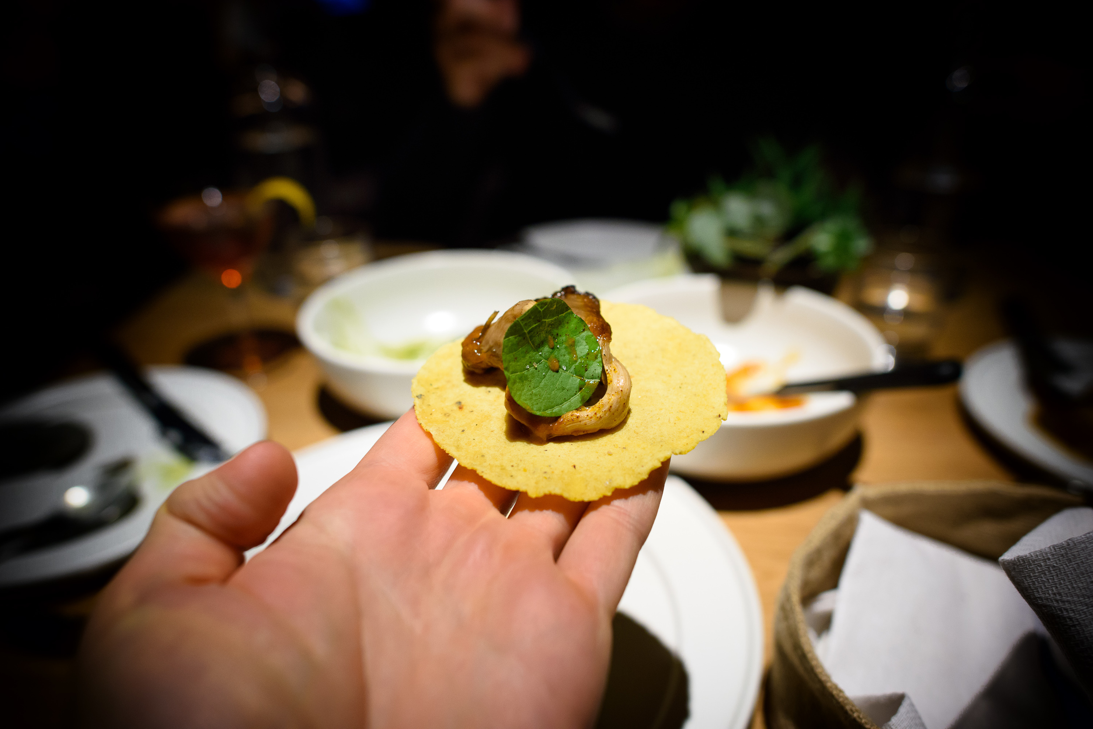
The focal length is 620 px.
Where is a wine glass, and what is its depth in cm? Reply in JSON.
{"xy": [233, 265], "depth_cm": 47.5}
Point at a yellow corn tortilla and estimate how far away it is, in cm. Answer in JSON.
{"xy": [593, 457], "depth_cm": 23.4}
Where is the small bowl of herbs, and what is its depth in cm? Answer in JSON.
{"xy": [775, 221], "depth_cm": 49.1}
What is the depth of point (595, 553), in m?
0.233
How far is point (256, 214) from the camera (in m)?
0.465
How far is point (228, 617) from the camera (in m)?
0.205
